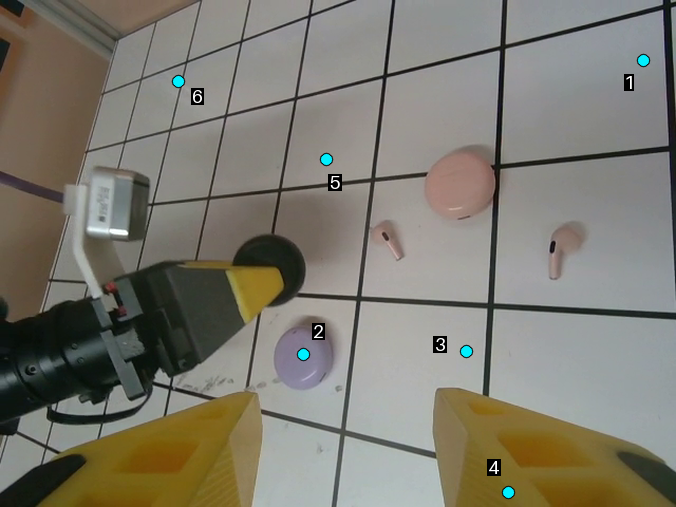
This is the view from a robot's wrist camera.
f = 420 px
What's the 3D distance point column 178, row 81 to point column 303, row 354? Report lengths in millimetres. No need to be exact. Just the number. 424
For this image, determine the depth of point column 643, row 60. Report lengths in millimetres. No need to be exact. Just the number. 266
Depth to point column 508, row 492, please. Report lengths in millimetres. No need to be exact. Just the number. 55
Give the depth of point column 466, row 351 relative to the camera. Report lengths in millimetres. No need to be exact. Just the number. 277
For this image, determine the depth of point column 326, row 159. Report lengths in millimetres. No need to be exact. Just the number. 383
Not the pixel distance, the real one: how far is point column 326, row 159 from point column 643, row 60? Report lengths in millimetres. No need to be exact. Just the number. 240
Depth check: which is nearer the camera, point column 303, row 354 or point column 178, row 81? point column 303, row 354
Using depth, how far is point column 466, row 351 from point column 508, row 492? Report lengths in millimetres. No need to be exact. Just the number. 234
